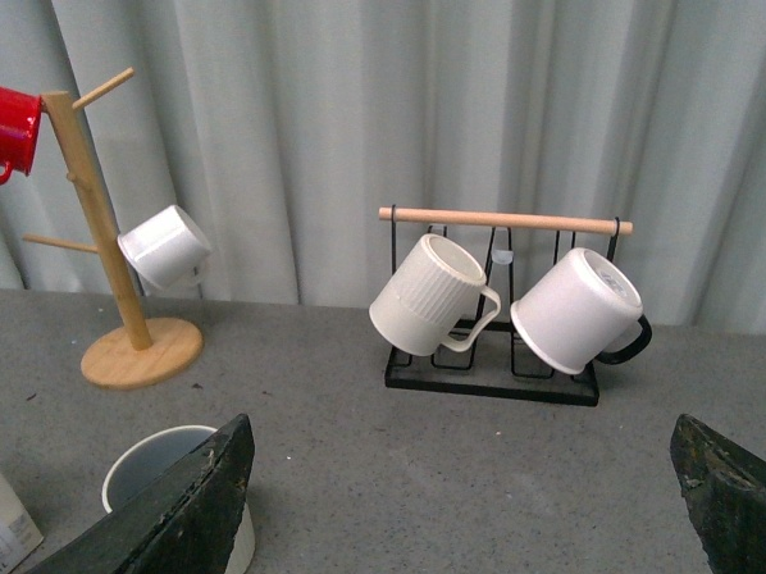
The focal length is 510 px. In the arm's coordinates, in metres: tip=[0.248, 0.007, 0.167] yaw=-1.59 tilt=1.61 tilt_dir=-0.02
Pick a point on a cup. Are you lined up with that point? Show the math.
Cup: at (440, 282)
Where the gripper would land if it went straight down: below the image
Gap right in the image ≈ 0.014 m
Gap up in the image ≈ 0.343 m
Image right, in the arm's axes = (cos(yaw), sin(yaw)) = (cos(-1.59), sin(-1.59)) = (-0.019, -1.000)
Image up, in the arm's axes = (-sin(yaw), cos(yaw)) = (1.000, -0.019)
Move = gap right · image right + gap up · image up = 0.014 · (-0.019, -1.000) + 0.343 · (1.000, -0.019) = (0.343, -0.021) m
New position = tip + move = (0.248, 0.007) + (0.343, -0.021) = (0.591, -0.014) m
Distance to move = √(0.343² + (-0.021)²) = 0.344 m
Lined up (within 0.02 m)? 0.344 ≥ 0.02, so no
